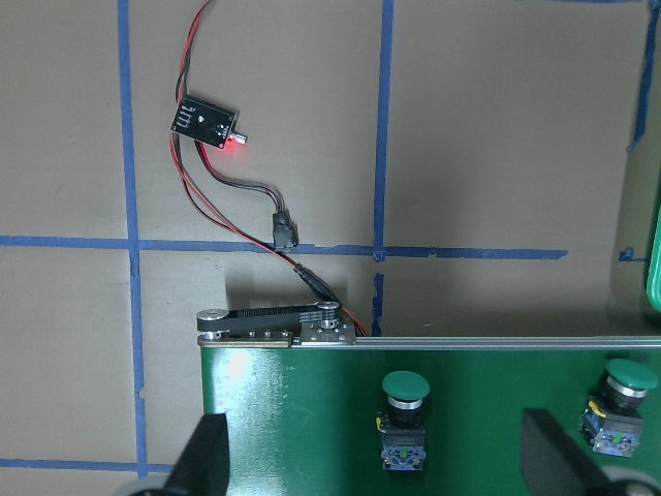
The green button at (x=403, y=384) sits 10 inches from the gripper's fingertips.
